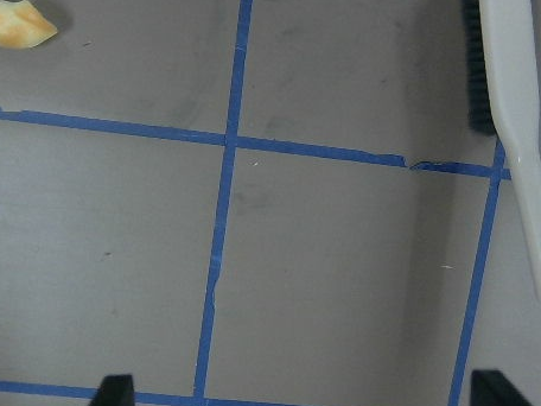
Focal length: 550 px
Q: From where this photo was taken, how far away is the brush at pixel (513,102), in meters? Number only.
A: 0.430
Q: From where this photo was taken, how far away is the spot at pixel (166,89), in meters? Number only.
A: 0.456
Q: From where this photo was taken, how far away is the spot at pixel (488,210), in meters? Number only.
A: 0.499
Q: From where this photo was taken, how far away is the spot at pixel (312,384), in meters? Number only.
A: 0.514
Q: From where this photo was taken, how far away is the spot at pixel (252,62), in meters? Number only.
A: 0.458
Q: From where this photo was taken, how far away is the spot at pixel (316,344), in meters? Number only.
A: 0.507
